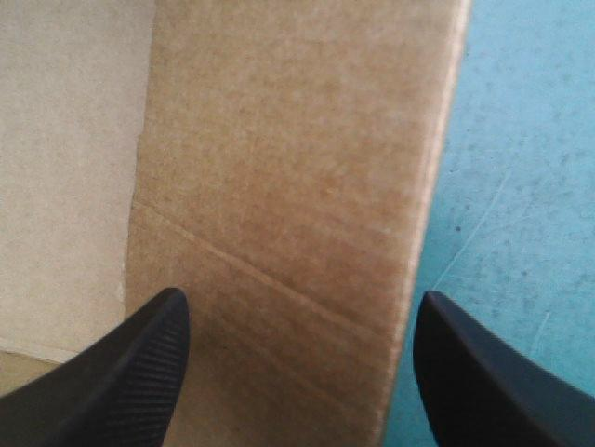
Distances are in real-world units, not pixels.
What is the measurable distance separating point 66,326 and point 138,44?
0.436 ft

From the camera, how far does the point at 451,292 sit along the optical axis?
0.19 m

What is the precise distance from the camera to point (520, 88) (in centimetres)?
17.8

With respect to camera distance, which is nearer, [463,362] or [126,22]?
[463,362]

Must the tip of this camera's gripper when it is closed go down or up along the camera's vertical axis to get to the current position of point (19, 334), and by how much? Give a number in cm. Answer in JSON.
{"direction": "down", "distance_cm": 3.1}

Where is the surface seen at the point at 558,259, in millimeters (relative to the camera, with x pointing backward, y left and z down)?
(-183, -103, 23)

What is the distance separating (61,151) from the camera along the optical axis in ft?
0.68

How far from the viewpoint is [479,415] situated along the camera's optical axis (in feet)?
0.28

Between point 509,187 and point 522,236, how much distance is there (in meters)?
0.02

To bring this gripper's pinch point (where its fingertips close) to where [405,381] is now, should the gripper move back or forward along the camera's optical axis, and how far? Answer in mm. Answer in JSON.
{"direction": "forward", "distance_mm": 76}

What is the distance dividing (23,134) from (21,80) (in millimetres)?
24

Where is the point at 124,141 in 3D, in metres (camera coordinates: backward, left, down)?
(-0.203, 0.076, -0.027)

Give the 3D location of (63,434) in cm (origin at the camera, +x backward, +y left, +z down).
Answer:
(-6.1, 3.1, 3.1)

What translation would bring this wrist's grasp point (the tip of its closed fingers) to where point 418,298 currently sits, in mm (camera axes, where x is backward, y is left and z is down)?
(-70, -50, 8)

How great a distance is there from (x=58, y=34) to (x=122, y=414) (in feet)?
0.59

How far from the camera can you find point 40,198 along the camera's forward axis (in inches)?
8.32

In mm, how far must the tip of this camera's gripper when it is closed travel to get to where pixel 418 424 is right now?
113

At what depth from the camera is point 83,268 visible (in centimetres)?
21.2

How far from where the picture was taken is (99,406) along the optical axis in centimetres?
7.1

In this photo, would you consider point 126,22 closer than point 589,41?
No

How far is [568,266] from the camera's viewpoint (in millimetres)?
183

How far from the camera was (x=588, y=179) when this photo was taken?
178mm

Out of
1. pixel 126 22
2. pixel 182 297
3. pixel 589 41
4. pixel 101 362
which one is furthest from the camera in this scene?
pixel 126 22

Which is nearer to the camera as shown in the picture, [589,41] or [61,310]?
[589,41]

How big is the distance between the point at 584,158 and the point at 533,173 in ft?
0.06

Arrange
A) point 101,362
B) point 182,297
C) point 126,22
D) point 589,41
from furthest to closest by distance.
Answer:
point 126,22
point 589,41
point 182,297
point 101,362
